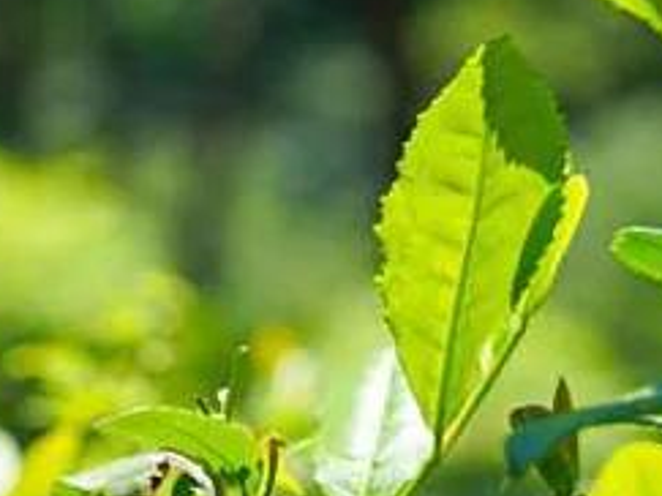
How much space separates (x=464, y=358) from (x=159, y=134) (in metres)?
21.4

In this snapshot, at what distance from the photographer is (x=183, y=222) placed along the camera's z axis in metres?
16.2

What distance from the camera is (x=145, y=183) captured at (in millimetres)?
20118

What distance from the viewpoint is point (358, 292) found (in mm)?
13177

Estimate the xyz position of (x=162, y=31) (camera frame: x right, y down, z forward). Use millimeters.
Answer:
(-1471, -1889, 22714)

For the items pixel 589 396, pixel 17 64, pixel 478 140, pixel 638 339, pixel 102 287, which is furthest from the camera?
pixel 17 64

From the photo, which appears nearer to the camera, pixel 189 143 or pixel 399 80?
pixel 399 80

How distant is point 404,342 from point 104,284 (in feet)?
17.4

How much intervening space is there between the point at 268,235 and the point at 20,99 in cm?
282

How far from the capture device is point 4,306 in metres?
5.53

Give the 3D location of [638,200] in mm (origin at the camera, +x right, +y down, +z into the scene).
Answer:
(1690, -262, 14206)

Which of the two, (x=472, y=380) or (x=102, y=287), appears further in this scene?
(x=102, y=287)

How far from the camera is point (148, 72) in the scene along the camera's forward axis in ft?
73.9

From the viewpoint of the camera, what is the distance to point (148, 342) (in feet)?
4.53

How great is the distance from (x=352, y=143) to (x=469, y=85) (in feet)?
67.6

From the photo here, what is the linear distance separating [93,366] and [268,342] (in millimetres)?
119

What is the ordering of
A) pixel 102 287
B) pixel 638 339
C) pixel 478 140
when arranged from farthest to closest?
pixel 638 339
pixel 102 287
pixel 478 140

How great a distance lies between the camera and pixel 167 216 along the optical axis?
59.4 feet

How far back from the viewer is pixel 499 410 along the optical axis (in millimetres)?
9998

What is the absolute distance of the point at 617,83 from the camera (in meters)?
19.8

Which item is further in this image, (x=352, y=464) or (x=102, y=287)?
(x=102, y=287)

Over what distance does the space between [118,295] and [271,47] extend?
66.1 feet

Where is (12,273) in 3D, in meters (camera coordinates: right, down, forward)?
(-0.71, 0.06, 5.86)
